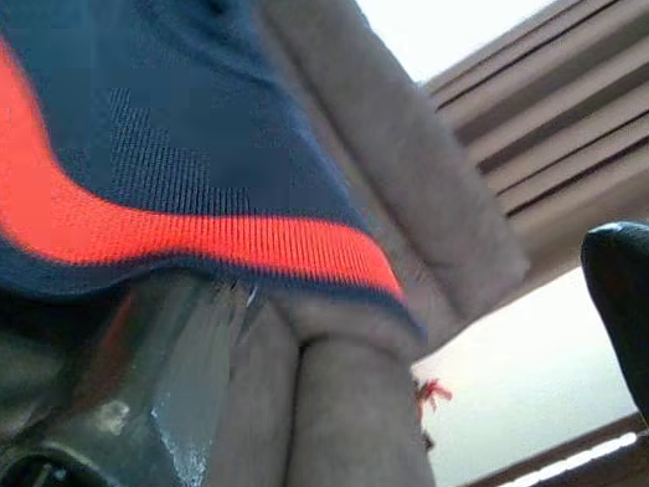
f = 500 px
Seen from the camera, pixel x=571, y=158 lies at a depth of 1.120 meters.
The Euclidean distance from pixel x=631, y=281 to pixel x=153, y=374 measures 0.080 meters.
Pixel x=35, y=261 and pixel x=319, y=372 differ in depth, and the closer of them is pixel x=35, y=261.
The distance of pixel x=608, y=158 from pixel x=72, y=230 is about 1.245 meters.
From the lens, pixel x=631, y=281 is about 0.088 meters away.
